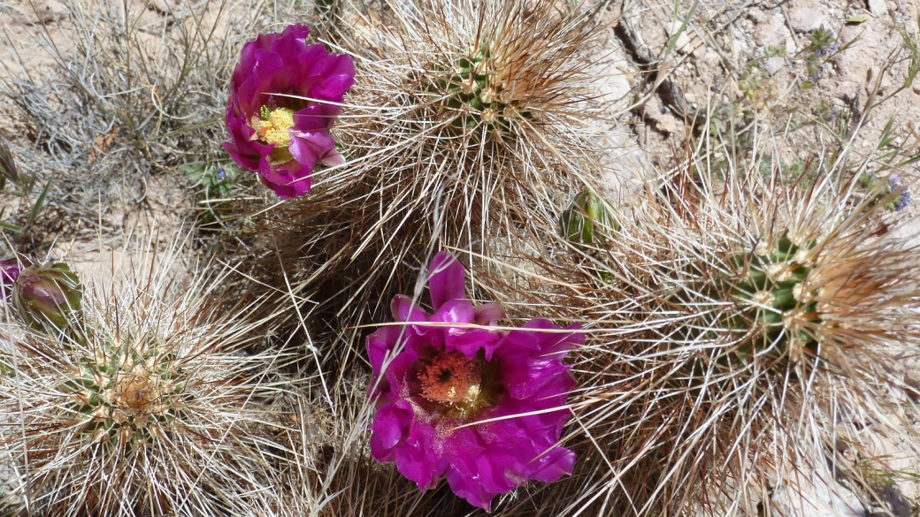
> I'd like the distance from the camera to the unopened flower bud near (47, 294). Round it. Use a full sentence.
The unopened flower bud near (47, 294) lies at roughly 32 cm from the camera.
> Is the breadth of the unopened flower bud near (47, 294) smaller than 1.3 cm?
no
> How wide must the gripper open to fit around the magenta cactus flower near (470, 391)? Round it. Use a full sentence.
The real width of the magenta cactus flower near (470, 391) is roughly 7 cm.
